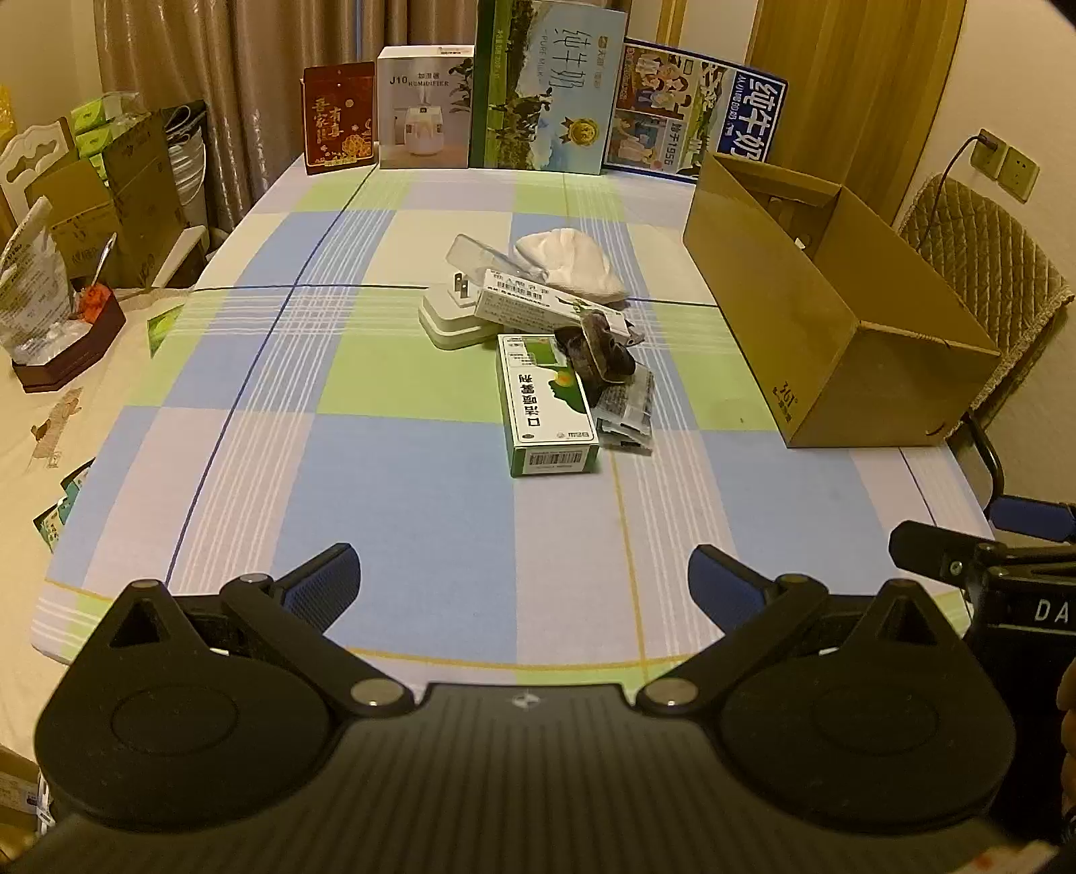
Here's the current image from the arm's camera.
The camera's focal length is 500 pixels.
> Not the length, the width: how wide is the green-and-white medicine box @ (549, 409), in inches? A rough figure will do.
2 inches
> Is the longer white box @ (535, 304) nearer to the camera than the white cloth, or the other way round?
the longer white box
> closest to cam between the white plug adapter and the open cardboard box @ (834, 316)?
the open cardboard box
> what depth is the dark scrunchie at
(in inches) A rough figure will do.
14 inches
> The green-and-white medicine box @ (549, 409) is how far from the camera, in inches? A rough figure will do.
13 inches
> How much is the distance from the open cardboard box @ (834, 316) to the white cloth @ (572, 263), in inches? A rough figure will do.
10 inches
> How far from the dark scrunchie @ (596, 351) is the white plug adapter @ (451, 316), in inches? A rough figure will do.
5 inches
